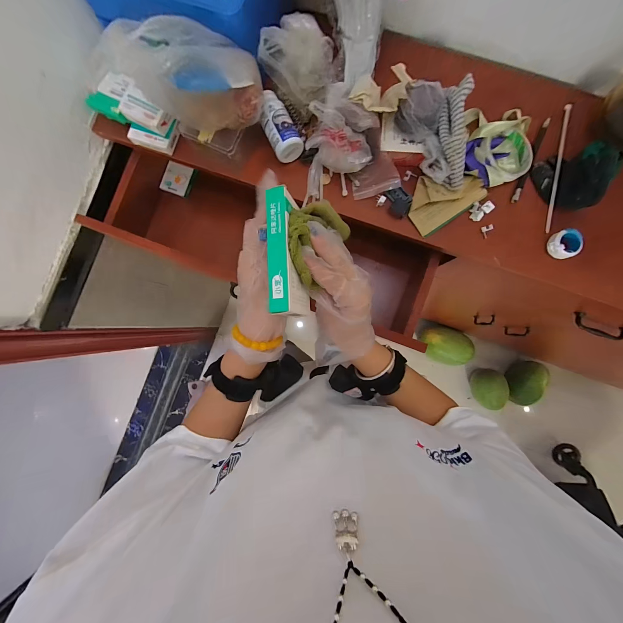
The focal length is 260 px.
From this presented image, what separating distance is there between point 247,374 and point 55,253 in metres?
0.525

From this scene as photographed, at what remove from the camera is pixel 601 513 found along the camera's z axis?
1.144 meters

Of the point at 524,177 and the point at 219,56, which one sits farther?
the point at 524,177

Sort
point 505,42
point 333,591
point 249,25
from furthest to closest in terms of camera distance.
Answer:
point 505,42, point 249,25, point 333,591

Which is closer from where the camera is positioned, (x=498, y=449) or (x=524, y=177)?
(x=498, y=449)

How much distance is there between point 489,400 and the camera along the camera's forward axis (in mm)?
1296

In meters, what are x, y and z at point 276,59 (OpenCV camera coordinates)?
(-0.051, -0.367, 0.382)

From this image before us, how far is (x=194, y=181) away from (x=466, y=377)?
1.591 m

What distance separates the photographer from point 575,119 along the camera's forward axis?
1.458 ft

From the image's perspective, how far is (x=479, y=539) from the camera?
17.9cm

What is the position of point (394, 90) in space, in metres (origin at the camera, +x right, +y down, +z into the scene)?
(0.126, -0.336, 0.399)

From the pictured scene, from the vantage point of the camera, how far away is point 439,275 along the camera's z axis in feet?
4.133

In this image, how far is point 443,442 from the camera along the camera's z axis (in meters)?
0.283

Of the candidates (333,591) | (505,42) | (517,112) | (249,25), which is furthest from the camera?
(505,42)

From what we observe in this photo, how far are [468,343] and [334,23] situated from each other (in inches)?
51.13

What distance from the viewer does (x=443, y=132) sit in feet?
1.322

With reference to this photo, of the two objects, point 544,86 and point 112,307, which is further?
point 112,307

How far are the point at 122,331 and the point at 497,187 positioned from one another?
0.937 metres

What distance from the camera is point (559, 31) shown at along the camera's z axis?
1.550 ft

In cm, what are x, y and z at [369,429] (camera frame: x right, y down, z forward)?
(6.3, 12.7, 28.1)

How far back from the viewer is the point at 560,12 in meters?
0.464

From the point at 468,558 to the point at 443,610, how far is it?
0.037 metres

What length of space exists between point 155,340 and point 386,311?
2.364 ft
